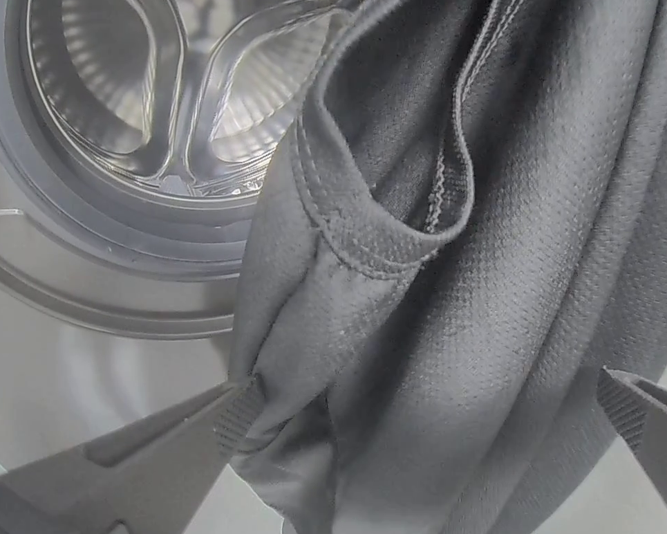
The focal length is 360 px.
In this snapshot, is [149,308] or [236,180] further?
[236,180]

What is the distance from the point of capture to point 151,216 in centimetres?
29.1

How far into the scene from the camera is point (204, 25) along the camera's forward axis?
0.39 m

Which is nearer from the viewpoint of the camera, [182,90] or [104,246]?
[104,246]

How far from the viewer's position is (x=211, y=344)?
331 millimetres

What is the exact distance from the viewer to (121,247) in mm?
245

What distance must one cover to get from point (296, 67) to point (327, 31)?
7.4cm

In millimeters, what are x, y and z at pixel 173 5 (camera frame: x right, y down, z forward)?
(-211, -298, 356)

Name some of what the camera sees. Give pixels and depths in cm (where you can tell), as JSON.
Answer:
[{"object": "drum", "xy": [174, 41], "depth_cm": 38.7}, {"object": "hanging garment", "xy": [535, 151]}]

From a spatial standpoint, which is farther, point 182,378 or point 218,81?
point 218,81

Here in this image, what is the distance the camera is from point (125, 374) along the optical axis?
0.31 meters

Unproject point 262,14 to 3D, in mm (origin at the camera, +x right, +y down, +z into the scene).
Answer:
(-109, -322, 405)

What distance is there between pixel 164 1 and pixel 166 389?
421 mm

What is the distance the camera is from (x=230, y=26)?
0.40 metres

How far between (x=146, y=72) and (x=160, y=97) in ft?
0.13

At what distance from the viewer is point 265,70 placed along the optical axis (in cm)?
46.2

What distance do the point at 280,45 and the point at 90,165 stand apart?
321mm

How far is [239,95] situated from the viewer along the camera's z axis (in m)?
0.47
